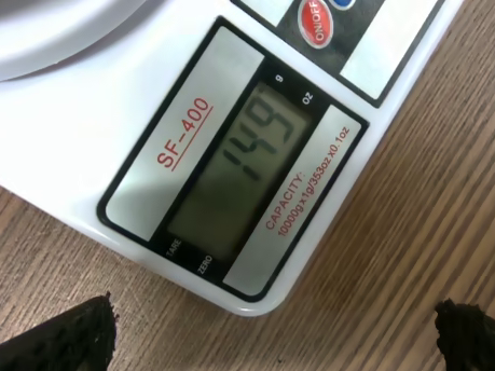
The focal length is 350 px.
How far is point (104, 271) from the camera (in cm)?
12.0
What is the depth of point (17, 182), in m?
0.095
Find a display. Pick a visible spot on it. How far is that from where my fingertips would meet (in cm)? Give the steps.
Where the fingertips would meet: at (282, 318), depth ≈ 9.5 cm
Display: at (211, 220), depth ≈ 10.4 cm
Ahead = object depth - fingertip depth = 10.4 - 9.5 = 0.9 cm
Right of the fingertips ≈ -2.1 cm
Down from the fingertips ≈ -2.6 cm
Total distance = √(ahead² + right² + down²) = √(0.9² + (-2.1)² + (-2.6)²) = 3.5 cm
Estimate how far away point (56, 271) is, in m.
0.118
